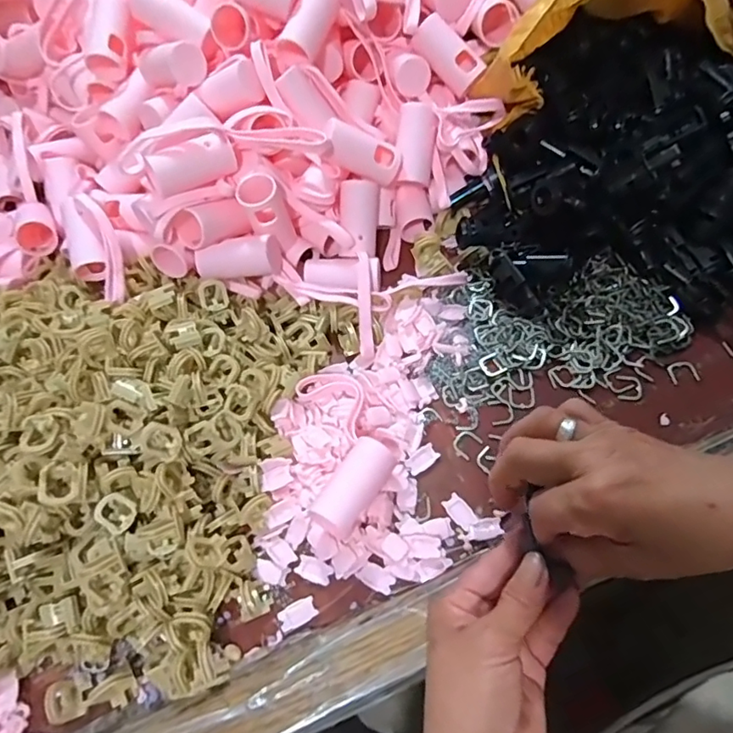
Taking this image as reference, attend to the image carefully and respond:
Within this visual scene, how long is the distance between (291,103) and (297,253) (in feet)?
0.381

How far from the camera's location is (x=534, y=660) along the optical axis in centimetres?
28.3

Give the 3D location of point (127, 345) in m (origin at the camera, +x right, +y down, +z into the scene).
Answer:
(-0.168, -0.015, 0.375)

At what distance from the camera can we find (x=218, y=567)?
0.341 m

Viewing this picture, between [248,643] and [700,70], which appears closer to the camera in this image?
[248,643]

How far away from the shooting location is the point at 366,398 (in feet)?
1.291

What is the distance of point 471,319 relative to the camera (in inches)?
16.93

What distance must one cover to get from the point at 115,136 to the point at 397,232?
26.0cm

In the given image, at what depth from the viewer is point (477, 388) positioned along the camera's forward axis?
0.402m

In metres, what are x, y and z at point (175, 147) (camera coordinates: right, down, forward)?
(-0.138, -0.158, 0.383)

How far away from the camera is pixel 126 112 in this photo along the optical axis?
437mm

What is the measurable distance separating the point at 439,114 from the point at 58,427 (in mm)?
369

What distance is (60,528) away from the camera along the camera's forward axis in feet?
1.135

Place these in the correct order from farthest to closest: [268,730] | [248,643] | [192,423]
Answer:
[192,423] > [248,643] > [268,730]

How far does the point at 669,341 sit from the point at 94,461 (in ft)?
1.376

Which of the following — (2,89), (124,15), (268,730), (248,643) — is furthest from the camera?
(2,89)

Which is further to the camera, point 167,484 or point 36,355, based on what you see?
point 36,355

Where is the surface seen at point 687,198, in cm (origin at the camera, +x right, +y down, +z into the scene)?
(24.6, -12.9, 40.7)

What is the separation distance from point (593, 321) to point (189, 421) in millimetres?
312

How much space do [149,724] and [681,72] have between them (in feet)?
2.054

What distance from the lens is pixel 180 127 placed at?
383mm

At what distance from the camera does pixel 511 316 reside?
427 millimetres

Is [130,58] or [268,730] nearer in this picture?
[268,730]
